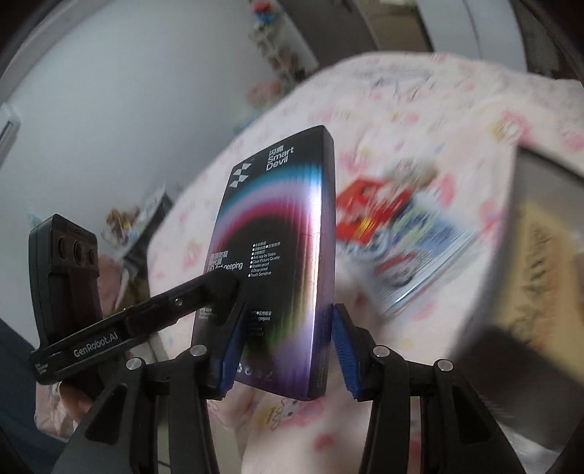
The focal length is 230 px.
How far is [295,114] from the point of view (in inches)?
32.97

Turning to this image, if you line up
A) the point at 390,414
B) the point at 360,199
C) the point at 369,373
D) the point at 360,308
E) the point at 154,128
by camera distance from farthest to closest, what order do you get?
the point at 154,128 → the point at 360,199 → the point at 360,308 → the point at 369,373 → the point at 390,414

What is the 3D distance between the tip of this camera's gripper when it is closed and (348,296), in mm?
230

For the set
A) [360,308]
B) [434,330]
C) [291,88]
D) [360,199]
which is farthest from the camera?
[291,88]

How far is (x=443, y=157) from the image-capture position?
1.187 ft

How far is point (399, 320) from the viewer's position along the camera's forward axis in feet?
0.893

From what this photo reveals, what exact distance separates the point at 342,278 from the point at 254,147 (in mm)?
685

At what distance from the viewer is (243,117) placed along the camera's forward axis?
1706 mm

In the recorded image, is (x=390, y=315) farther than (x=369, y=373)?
Yes

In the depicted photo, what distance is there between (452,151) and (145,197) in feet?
6.259

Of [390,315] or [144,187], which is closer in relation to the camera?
[390,315]

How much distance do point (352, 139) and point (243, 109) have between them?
1569mm

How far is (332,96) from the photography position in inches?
30.84

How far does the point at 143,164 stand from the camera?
4.607ft

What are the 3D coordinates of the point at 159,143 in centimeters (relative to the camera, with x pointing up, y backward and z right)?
(83.2, -142.0, -102.7)

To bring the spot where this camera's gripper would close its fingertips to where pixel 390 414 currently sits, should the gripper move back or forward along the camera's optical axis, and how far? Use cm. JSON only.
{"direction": "back", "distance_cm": 8.2}

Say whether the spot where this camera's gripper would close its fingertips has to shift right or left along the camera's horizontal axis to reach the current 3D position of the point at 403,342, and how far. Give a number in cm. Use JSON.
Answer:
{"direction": "right", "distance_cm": 14.9}

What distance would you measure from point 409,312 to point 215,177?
2.784 ft

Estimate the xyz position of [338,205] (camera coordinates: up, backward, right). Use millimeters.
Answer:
(90, -451, 101)

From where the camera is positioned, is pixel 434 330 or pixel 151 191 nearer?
pixel 434 330

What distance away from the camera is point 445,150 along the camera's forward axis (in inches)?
14.14

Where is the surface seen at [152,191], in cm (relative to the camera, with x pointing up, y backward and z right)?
(46.1, -153.0, -110.3)

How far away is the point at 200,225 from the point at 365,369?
2.276ft

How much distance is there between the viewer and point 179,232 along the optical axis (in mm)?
753

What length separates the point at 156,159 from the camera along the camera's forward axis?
4.776 feet

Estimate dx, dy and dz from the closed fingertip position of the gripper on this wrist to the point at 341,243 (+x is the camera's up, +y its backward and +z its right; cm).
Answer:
(4.8, -27.0, 9.3)
